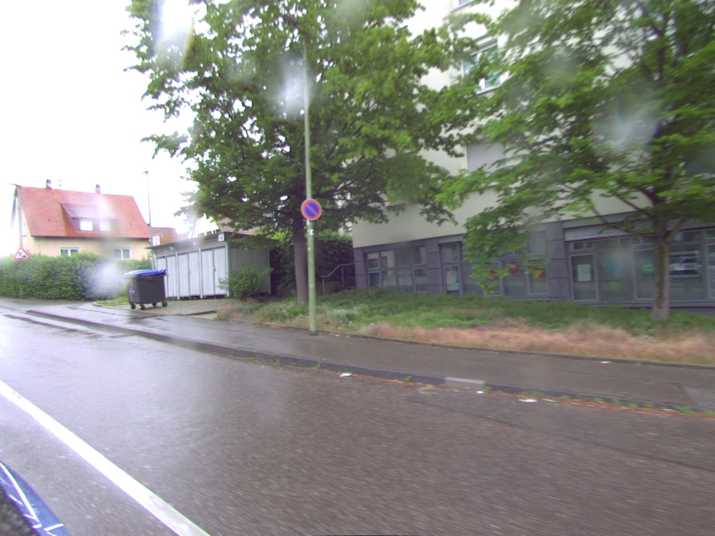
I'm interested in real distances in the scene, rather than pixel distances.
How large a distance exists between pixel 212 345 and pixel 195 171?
646 cm

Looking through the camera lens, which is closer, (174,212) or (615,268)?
(615,268)

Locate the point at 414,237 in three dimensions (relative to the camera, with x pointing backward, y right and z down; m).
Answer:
(-14.63, 1.89, -0.97)

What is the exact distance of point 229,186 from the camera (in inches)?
433

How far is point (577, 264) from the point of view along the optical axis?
1171 cm

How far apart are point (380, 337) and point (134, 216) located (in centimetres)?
4850

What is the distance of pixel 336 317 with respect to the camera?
9831mm

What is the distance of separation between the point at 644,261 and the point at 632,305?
3.62 feet

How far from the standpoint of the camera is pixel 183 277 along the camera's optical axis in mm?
17567

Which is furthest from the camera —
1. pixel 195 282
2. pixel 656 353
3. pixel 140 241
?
pixel 140 241

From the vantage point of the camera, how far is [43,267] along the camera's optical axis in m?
24.5

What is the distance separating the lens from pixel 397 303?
11255mm

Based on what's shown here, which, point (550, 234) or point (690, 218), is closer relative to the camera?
point (690, 218)

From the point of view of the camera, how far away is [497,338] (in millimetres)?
7470

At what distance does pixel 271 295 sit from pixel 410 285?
5.55 meters

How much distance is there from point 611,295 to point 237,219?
10.4 m

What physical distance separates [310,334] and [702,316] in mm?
7926

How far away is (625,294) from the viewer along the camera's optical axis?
1080cm

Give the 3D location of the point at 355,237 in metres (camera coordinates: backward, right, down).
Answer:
(-19.63, -0.10, -1.31)

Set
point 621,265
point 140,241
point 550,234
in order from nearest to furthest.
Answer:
point 621,265, point 550,234, point 140,241

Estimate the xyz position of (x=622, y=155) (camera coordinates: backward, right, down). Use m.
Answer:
(-6.67, 4.05, -1.67)

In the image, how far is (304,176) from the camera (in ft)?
32.8

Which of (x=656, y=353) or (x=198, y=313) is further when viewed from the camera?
(x=198, y=313)
